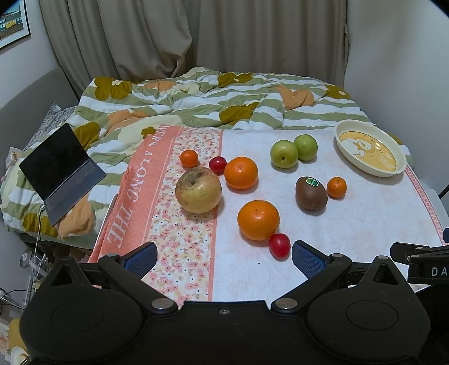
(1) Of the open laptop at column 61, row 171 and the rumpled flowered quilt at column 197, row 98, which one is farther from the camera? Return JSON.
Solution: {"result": "rumpled flowered quilt"}
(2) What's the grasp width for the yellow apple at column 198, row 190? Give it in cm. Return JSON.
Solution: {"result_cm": 7.0}
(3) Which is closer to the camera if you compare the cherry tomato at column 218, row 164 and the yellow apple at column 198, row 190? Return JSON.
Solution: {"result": "yellow apple"}
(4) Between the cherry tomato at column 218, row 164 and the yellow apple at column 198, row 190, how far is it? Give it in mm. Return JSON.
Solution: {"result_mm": 102}
